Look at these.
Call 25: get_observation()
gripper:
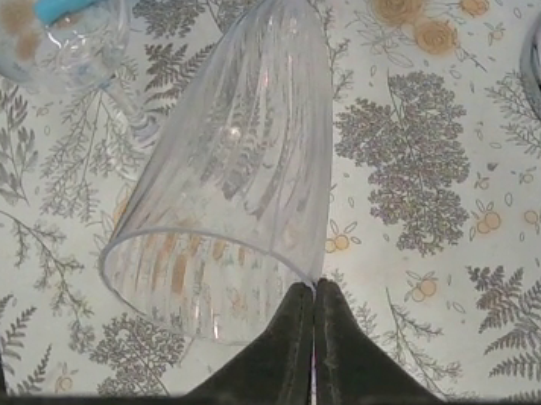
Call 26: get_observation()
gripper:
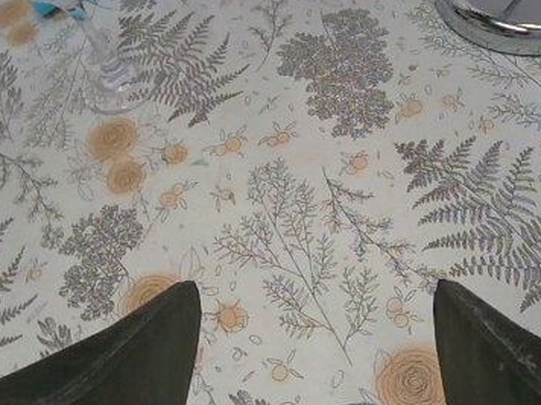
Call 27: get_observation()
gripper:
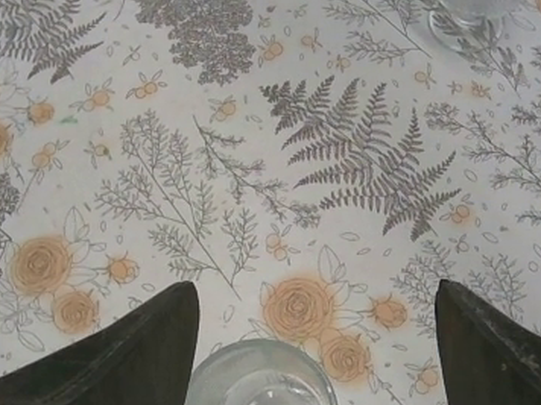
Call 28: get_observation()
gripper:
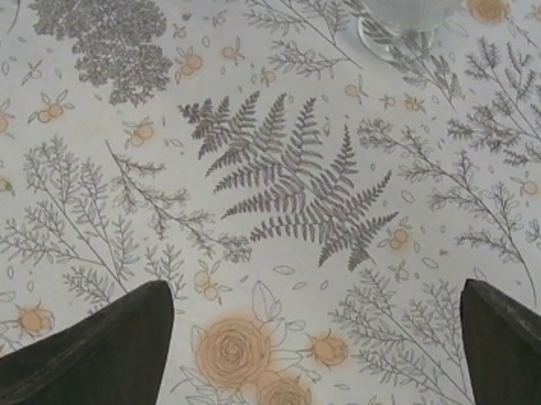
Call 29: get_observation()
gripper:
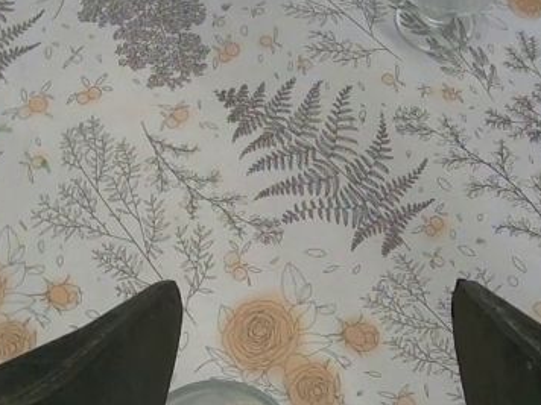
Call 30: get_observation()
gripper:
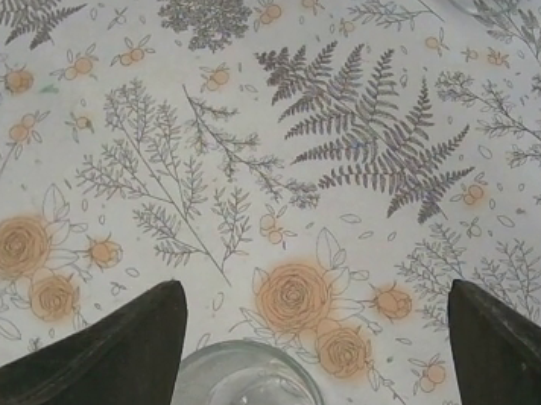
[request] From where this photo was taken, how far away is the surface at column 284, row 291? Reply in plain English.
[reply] I'd estimate 0.341 m.
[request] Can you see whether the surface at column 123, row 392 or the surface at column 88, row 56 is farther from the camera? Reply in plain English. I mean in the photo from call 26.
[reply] The surface at column 88, row 56 is farther.
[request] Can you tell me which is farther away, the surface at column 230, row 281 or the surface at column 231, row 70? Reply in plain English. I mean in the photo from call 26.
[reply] It would be the surface at column 231, row 70.
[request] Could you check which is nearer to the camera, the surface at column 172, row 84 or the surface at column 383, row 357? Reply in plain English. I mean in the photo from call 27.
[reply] Should be the surface at column 383, row 357.
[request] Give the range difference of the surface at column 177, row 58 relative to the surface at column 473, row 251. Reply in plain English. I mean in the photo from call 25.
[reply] Around 0.092 m deeper.
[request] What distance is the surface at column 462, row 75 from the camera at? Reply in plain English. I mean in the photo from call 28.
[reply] Its depth is about 0.405 m.
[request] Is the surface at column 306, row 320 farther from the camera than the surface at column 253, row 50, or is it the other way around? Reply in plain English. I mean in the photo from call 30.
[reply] I'd go with the surface at column 253, row 50.
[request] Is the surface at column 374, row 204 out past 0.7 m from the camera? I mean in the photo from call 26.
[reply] No
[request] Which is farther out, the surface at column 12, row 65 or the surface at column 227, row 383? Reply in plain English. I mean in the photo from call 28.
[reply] Probably the surface at column 12, row 65.
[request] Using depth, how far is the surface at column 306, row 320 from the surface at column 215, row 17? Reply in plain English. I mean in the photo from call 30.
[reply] ~0.215 m
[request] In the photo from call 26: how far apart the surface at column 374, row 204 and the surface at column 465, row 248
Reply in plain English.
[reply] Around 0.065 m.
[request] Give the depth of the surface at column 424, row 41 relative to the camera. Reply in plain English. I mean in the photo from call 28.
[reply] 0.413 m.
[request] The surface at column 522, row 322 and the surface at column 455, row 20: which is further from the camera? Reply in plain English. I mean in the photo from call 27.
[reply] The farther one is the surface at column 455, row 20.
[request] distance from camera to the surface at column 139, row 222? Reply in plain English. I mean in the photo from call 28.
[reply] The surface at column 139, row 222 sits about 0.376 m away.
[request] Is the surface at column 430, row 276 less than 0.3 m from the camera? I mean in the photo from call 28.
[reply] No
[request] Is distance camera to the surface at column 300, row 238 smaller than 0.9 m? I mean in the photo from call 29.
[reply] Yes
